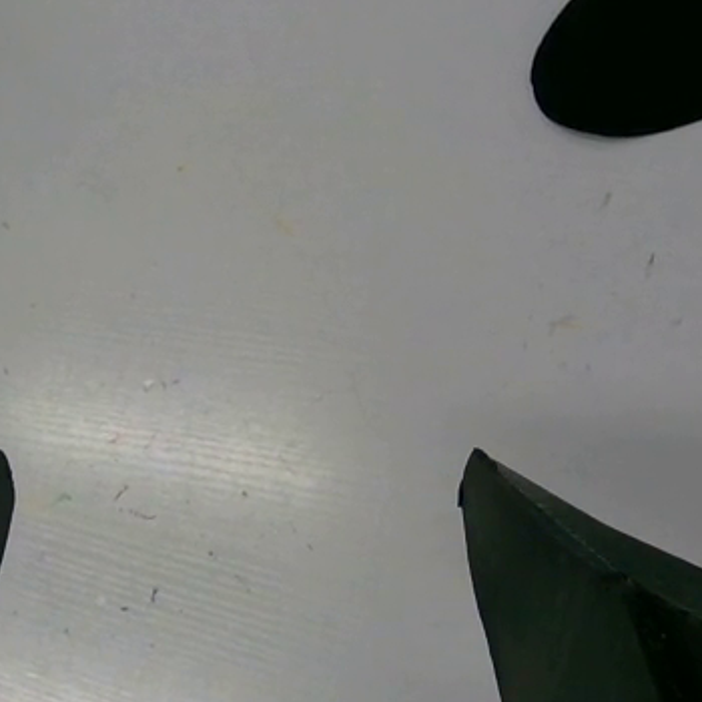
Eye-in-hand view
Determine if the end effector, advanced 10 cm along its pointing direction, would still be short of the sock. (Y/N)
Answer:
Y.
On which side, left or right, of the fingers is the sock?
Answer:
Right.
